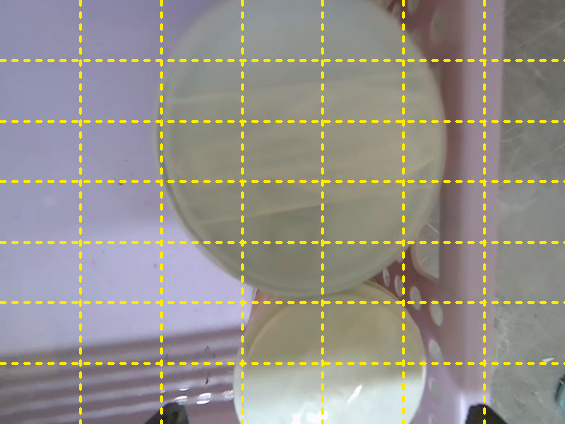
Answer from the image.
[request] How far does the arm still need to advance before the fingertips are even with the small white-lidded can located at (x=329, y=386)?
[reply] 1.3cm
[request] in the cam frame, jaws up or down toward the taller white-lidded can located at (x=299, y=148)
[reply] up
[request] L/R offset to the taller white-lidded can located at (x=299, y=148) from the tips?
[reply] left 0.6cm
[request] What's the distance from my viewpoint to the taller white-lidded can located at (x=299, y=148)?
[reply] 8.1cm
